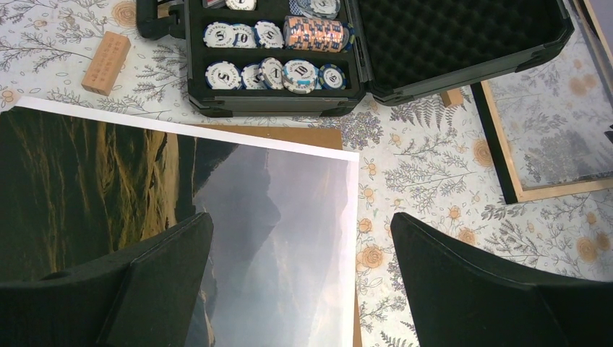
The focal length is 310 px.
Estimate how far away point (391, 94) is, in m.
0.375
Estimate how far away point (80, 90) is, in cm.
34.9
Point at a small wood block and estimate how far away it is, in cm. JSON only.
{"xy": [109, 57], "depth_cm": 35.3}
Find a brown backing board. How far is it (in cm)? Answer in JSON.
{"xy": [322, 137], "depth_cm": 40.6}
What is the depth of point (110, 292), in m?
0.071
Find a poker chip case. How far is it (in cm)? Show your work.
Location: (435, 45)
Endpoints: (188, 58), (552, 58)
Apparent size = 552 - 188 = 364 px
True size ~ 39.8 cm
Distance from the camera = focal length * true size / apparent size = 310 * 39.8 / 364 = 33.9 cm
